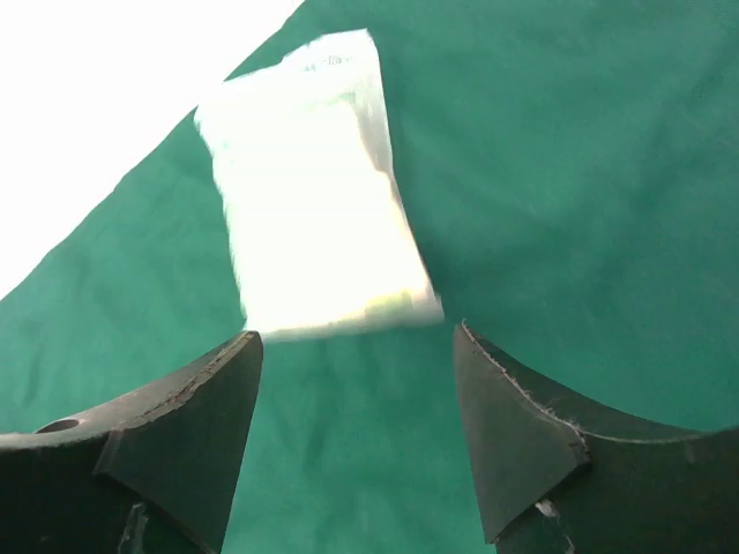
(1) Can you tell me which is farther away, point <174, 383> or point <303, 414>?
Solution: point <303, 414>
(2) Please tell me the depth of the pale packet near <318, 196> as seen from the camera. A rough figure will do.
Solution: 206 mm
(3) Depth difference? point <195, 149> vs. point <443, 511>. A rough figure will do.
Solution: 38 mm
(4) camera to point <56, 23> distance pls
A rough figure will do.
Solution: 246 mm
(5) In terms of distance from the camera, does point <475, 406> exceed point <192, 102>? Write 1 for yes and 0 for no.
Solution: 0
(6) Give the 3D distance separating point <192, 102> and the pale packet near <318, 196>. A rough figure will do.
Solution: 102 mm
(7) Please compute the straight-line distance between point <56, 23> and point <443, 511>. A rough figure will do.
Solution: 320 mm
